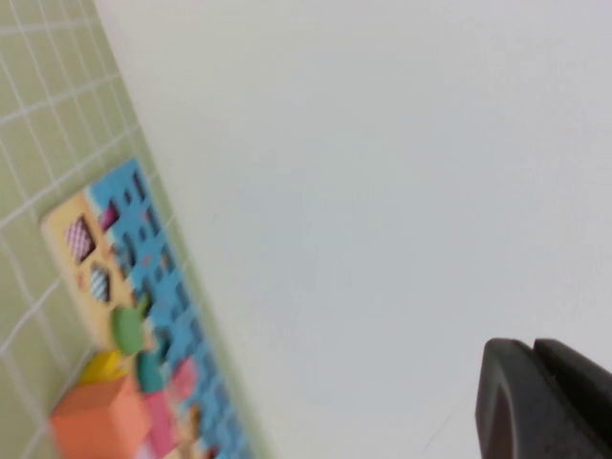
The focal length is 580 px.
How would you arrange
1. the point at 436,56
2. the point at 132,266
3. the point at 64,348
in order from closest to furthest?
the point at 64,348 < the point at 132,266 < the point at 436,56

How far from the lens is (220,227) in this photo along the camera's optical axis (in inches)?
25.05

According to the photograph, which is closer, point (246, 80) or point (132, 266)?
point (132, 266)

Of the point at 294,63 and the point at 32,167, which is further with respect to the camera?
the point at 294,63

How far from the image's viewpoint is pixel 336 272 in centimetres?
64.3

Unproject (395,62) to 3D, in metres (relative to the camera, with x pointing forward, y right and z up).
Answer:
(0.560, 0.084, 0.164)

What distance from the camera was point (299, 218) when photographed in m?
0.623

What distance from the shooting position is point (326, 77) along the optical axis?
56.9cm

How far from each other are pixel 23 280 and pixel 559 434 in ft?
1.040

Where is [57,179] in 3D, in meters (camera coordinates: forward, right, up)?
(0.396, -0.169, 0.037)

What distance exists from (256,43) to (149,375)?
32.3cm

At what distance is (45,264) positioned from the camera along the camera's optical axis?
0.353 metres

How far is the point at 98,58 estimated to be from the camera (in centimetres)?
52.3

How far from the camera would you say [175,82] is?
0.577 metres

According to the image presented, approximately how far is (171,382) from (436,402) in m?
0.344

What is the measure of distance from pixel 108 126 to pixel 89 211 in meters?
0.119

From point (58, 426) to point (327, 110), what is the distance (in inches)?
15.02

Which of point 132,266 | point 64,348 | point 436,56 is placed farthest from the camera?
point 436,56

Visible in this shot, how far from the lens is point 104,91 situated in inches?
20.38

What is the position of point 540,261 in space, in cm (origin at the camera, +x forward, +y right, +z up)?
(62.3, 24.8, -3.0)

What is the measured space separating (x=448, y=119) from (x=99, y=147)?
0.326 metres

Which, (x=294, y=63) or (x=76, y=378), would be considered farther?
(x=294, y=63)

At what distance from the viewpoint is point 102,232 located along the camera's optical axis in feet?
1.413
